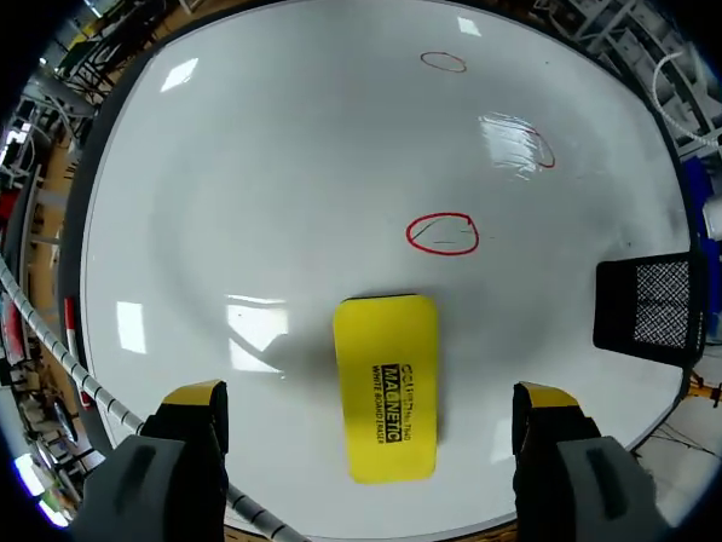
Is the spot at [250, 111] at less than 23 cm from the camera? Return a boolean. true
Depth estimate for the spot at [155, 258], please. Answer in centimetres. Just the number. 14.8
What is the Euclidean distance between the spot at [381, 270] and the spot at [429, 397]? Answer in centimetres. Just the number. 7.4
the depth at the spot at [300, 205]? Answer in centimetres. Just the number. 14.8
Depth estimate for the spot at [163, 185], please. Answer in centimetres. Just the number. 15.2
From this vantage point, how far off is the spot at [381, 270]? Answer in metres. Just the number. 0.144
